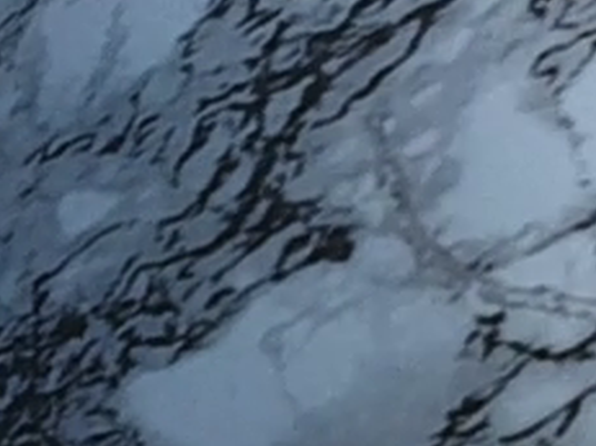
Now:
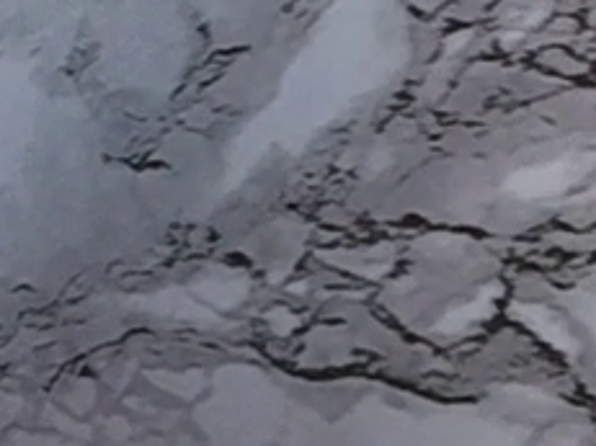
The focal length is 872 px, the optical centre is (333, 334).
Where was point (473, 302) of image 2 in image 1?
out of view
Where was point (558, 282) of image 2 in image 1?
out of view
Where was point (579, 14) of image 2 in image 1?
out of view
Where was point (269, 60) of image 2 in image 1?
out of view
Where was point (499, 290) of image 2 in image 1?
out of view
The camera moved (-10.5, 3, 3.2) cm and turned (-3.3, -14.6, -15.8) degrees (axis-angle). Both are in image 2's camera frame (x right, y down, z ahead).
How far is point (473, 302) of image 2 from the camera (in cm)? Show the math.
Match in image 1: out of view, so can't triangulate
Estimated depth ≈ 12.1 cm
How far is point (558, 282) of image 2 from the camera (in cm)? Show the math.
Match in image 1: out of view, so can't triangulate
Estimated depth ≈ 11.5 cm
